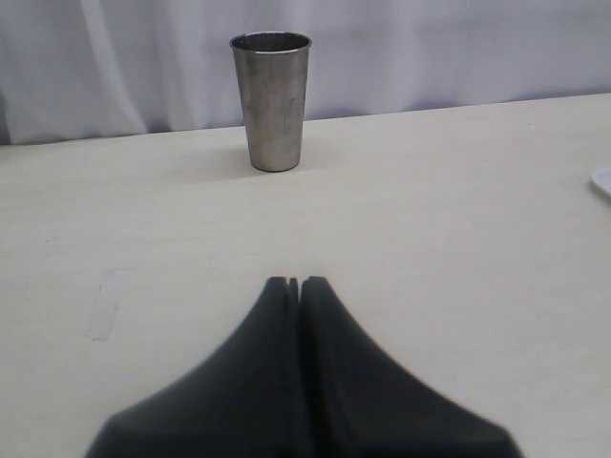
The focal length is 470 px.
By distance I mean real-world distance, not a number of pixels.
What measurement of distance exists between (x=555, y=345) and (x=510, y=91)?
1.693 feet

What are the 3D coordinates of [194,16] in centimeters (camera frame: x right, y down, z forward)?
(-13.5, -23.6, 58.5)

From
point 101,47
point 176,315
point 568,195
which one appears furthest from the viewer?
point 101,47

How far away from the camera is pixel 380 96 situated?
27.48 inches

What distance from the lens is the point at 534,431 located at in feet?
0.905

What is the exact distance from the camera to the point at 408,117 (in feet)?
2.253

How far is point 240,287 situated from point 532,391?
21.8cm

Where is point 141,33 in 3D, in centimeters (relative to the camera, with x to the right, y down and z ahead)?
(-19.9, -21.4, 58.4)

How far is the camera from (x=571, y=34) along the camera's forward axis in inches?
27.82

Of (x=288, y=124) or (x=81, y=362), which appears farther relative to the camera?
(x=288, y=124)

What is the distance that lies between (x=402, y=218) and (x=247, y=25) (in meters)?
0.328

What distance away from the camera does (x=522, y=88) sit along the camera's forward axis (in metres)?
0.739

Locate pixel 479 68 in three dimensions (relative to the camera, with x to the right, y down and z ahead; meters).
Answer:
(0.262, -0.208, 0.706)

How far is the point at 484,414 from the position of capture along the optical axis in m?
0.286

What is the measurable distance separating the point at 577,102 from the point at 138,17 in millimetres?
639

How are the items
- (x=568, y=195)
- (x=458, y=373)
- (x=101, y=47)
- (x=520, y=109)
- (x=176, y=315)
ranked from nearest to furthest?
(x=458, y=373) < (x=176, y=315) < (x=568, y=195) < (x=101, y=47) < (x=520, y=109)

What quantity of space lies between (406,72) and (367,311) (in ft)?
1.444

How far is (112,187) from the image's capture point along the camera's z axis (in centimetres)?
52.5

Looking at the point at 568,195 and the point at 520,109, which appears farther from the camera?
the point at 520,109

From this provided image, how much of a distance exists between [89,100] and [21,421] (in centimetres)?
43.6

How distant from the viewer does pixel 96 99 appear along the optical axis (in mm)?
614

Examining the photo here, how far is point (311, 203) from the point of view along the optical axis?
490 millimetres

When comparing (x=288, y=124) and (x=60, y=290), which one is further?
(x=288, y=124)
